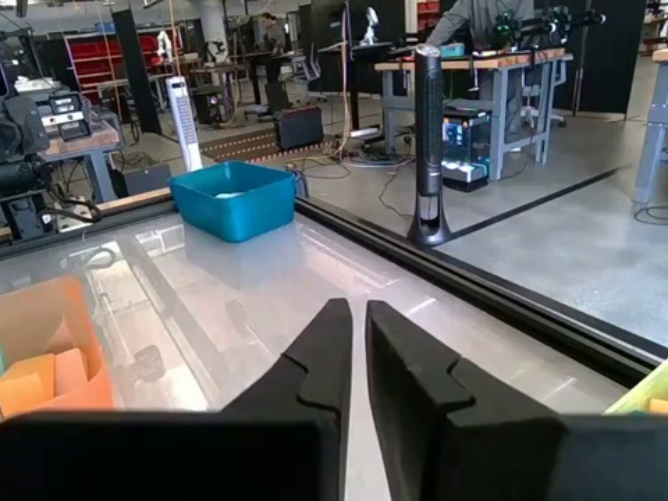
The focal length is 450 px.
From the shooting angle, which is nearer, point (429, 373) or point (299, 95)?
point (429, 373)

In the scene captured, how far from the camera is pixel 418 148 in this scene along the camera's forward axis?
7.778 ft

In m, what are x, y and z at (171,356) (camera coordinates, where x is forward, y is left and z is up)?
(0.385, 0.141, -0.093)

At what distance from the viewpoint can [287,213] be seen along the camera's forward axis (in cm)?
64.0

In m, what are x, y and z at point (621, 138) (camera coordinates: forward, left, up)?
(3.953, -2.419, 0.945)

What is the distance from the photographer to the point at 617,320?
172.6cm

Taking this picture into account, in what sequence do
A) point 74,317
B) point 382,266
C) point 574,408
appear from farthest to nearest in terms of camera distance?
point 382,266
point 74,317
point 574,408

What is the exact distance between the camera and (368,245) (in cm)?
54.6

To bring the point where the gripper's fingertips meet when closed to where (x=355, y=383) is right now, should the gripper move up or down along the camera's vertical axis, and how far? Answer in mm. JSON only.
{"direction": "down", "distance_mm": 79}

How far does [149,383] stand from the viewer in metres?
0.355

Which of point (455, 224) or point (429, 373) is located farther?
point (455, 224)

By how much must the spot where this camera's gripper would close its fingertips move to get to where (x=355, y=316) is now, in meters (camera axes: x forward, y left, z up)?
(0.309, -0.015, -0.042)

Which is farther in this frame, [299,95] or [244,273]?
[299,95]

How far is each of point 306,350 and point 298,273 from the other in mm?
429

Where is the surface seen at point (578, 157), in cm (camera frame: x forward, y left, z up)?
(357.3, -186.3, 70.8)

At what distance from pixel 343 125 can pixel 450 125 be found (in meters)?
1.590

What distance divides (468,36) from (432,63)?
3.958ft

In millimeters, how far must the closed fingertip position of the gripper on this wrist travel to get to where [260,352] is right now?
286

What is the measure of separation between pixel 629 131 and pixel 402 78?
2.083 m

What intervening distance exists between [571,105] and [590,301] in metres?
3.321

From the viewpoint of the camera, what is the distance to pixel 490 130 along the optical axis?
10.307 ft

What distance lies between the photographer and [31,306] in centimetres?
38.0

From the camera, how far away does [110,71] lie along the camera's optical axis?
12.664 ft

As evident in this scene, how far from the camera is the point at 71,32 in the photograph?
3.701 m

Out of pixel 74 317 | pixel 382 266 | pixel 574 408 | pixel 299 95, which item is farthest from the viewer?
pixel 299 95

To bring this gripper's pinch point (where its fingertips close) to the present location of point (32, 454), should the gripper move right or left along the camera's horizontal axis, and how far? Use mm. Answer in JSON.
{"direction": "left", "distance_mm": 28}

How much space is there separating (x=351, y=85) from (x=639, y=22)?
2.447m
